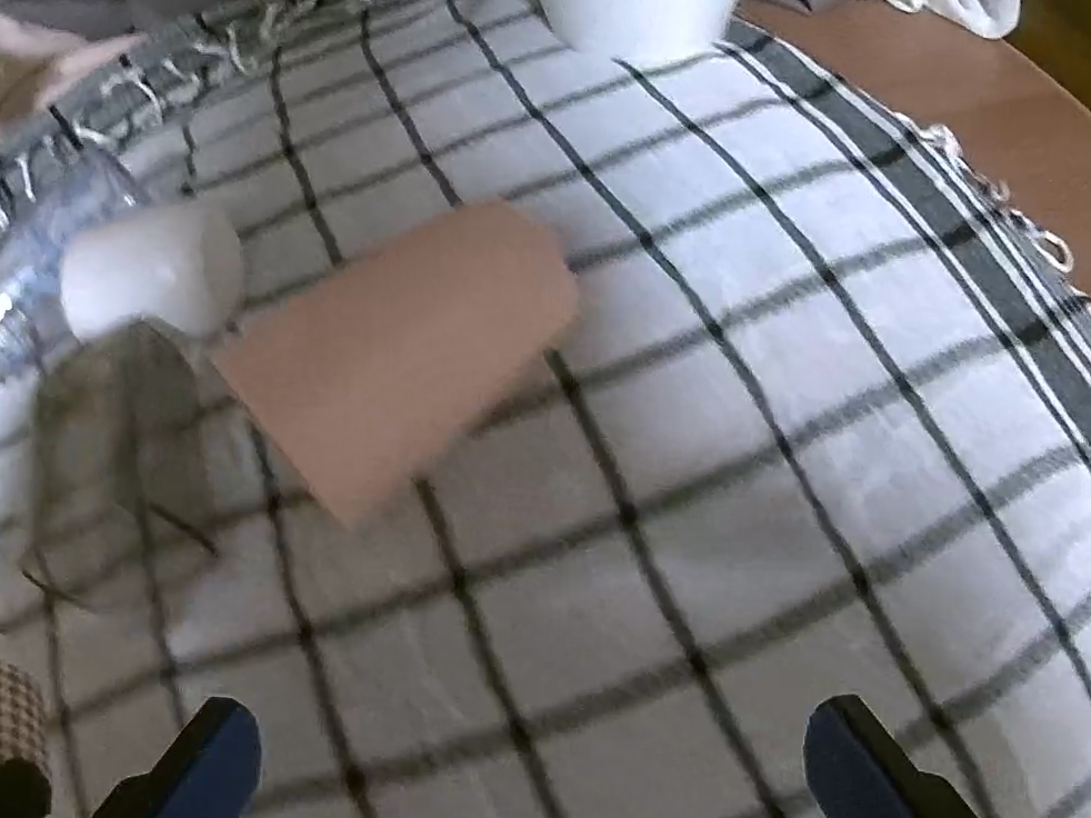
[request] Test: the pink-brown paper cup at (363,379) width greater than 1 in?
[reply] Yep
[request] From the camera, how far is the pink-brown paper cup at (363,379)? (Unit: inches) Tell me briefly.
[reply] Its depth is about 7.2 in.
